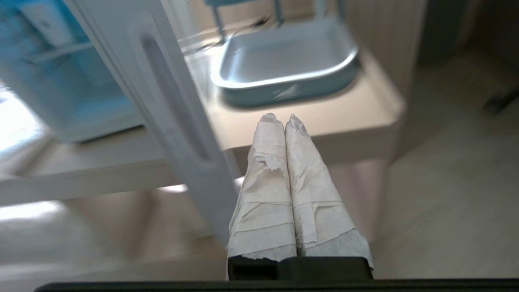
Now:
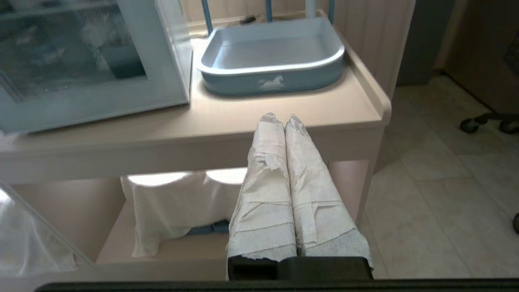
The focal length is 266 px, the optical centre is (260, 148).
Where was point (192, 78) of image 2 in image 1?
[210, 92]
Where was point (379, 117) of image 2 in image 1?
[393, 120]
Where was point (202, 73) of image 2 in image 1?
[219, 87]
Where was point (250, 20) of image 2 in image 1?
[261, 23]
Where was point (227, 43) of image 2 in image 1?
[241, 54]
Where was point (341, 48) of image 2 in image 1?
[352, 51]
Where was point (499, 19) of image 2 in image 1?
out of view
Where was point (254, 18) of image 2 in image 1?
[265, 20]
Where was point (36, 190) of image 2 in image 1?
[81, 202]
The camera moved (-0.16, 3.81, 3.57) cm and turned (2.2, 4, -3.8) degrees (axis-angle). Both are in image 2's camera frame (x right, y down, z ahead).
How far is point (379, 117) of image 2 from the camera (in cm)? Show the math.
In image 1: (393, 120)
Lens distortion: small
Corrected for the turn = (393, 120) rotated by (-2.2, -4, 3.8) degrees = (371, 139)
Disparity in y = 139 - 117 = 22 px
Pixels from centre = 139 - 148 = -9 px
Depth = (focal length · move down - pixels from centre · move ahead) / disparity = (266 · 3.81 - (-9) · 3.57) / 22 = (1013.46 - (-32.13)) / 22 = 1045.59 / 22 = 47.5 cm
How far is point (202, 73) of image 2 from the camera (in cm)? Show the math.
In image 1: (219, 87)
Lens distortion: small
Corrected for the turn = (219, 87) rotated by (-2.2, -4, 3.8) degrees = (204, 94)
Disparity in y = 94 - 73 = 21 px
Pixels from centre = 94 - 148 = -54 px
Depth = (focal length · move down - pixels from centre · move ahead) / disparity = (266 · 3.81 - (-54) · 3.57) / 21 = (1013.46 - (-192.78)) / 21 = 1206.24 / 21 = 57.4 cm
